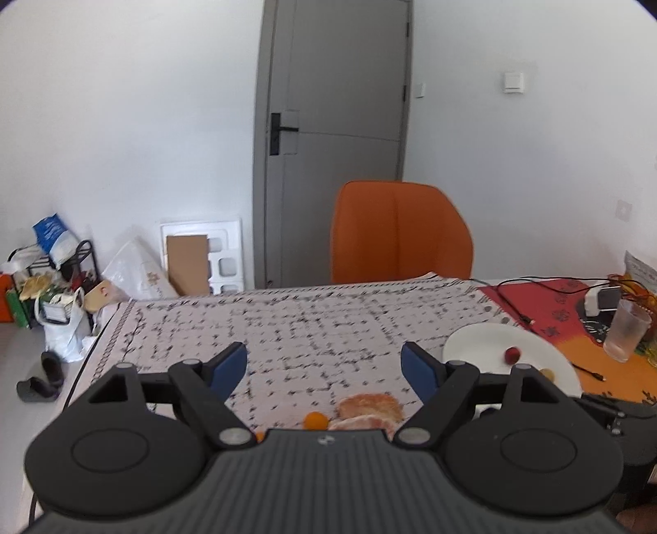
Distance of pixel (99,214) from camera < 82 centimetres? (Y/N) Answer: N
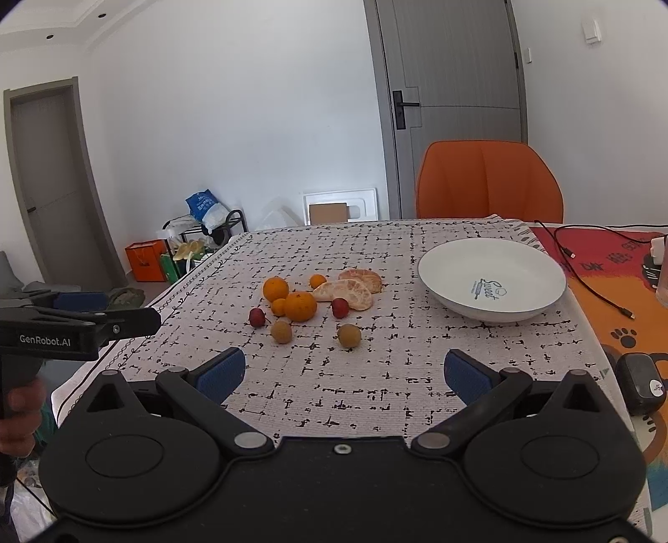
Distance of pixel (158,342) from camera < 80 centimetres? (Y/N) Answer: Y
